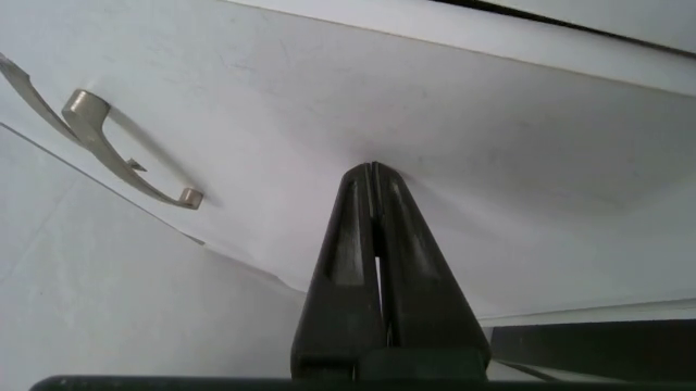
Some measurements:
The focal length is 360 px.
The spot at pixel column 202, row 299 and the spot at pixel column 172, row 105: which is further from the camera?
the spot at pixel column 202, row 299

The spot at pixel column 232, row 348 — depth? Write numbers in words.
eighty-seven centimetres

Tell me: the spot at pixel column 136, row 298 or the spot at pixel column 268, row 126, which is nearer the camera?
the spot at pixel column 268, row 126

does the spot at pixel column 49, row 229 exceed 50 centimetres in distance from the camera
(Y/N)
Y

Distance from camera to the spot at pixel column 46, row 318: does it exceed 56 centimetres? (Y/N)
Y

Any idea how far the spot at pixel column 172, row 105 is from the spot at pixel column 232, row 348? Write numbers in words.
eighty-five centimetres

